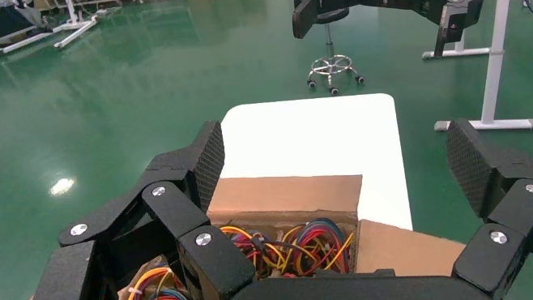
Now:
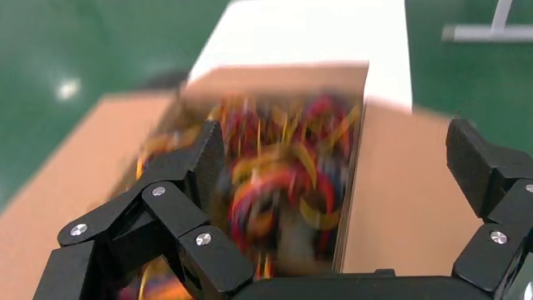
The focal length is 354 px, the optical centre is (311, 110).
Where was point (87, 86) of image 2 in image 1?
[83, 184]
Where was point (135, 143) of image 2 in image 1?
hidden
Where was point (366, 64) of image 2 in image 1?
[360, 176]
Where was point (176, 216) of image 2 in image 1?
on the gripper
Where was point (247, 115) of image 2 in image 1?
[244, 238]
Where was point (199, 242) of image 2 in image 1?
on the gripper
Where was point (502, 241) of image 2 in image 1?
on the gripper
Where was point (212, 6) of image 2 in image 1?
[213, 103]
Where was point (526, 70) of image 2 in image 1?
hidden
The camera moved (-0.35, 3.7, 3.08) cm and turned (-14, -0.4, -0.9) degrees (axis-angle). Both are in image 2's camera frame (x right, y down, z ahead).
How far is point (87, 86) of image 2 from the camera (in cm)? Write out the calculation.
Same point in image 1: (83, 184)
Lens distortion: small
Without the rotation = (83, 184) rotated by (14, 0.4, 0.9) degrees = (90, 93)
Disparity in y = 93 - 86 = 7 px, too small to triangulate
Depth ≈ 169.3 cm
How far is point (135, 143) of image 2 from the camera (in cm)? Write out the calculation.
Same point in image 1: hidden, so can't triangulate
Depth ≈ 42.7 cm
